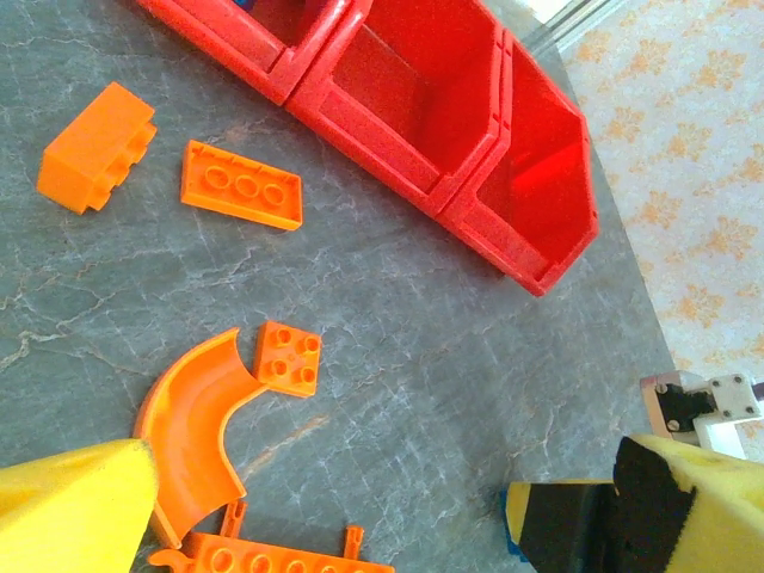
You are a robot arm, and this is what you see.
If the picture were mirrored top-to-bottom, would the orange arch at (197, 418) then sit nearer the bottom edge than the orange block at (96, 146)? no
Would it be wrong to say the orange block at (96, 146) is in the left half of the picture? no
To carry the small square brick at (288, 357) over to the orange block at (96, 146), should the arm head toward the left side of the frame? yes
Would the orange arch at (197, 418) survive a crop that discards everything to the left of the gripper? no
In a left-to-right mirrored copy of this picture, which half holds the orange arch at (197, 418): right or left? right
